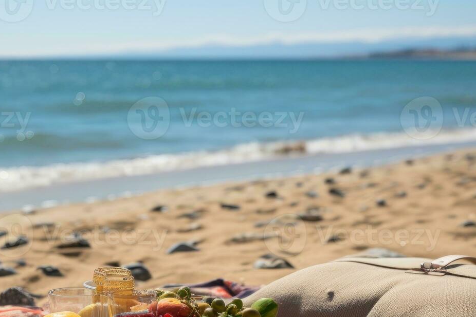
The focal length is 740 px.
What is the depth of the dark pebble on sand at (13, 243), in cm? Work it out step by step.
Edges: (1, 248), (28, 239)
Real size ≈ 28.6 cm
Size in the image = √((28 - 1)² + (248 - 239)²) = 28 px
Depth = focal length × real size / size in the image = 740 × 28.6 / 28 = 755.9 cm
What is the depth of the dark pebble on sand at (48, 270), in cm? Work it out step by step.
Edges: (37, 268), (62, 276)
Real size ≈ 21.9 cm
Size in the image = √((62 - 37)² + (276 - 268)²) = 26 px
Depth = focal length × real size / size in the image = 740 × 21.9 / 26 = 623.3 cm
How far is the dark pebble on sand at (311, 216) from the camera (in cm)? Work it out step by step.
Edges: (297, 216), (323, 218)
Real size ≈ 29.4 cm
Size in the image = √((323 - 297)² + (218 - 216)²) = 26 px
Depth = focal length × real size / size in the image = 740 × 29.4 / 26 = 836.8 cm
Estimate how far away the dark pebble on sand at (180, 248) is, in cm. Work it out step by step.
Edges: (166, 251), (198, 248)
Real size ≈ 29.4 cm
Size in the image = √((198 - 166)² + (251 - 248)²) = 32 px
Depth = focal length × real size / size in the image = 740 × 29.4 / 32 = 679.9 cm
